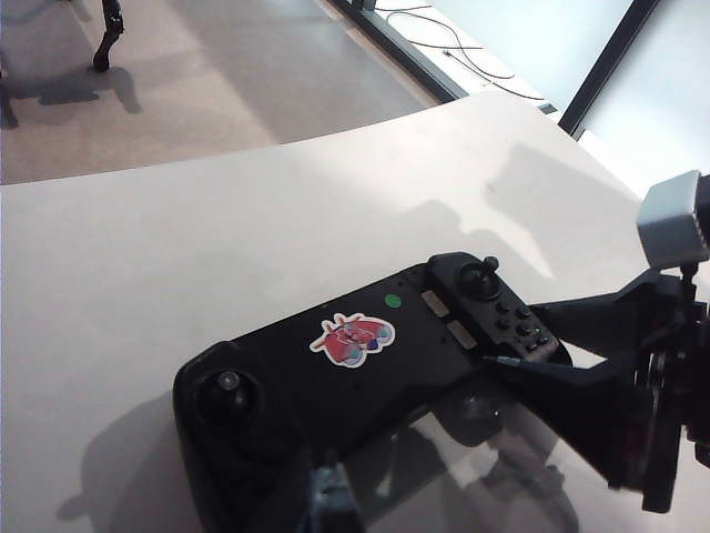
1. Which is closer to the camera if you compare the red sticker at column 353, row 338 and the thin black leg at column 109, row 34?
the red sticker
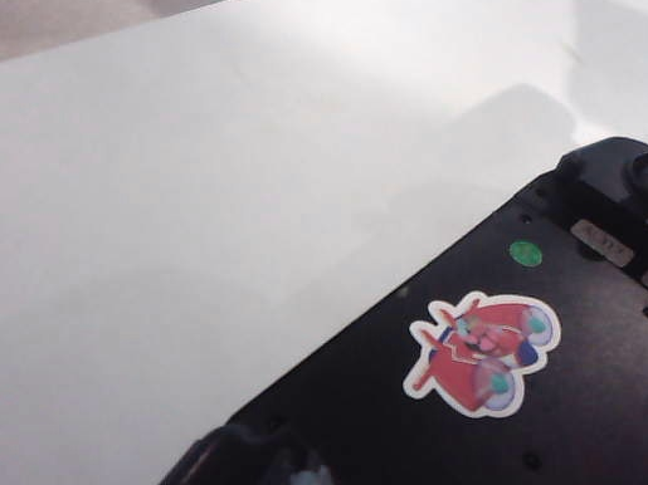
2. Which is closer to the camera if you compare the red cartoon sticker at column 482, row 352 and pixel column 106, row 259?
the red cartoon sticker at column 482, row 352
